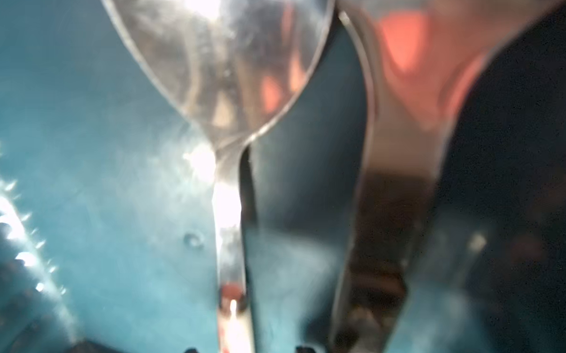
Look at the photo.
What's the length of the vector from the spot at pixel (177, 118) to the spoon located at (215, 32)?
About 2.0 cm
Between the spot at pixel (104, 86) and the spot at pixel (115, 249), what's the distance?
About 5.0 cm
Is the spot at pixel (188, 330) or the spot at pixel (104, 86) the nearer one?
The spot at pixel (104, 86)
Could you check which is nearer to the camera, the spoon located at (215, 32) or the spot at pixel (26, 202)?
The spoon located at (215, 32)
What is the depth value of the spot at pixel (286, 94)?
About 5.5 cm
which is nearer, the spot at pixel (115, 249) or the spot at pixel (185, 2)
The spot at pixel (185, 2)
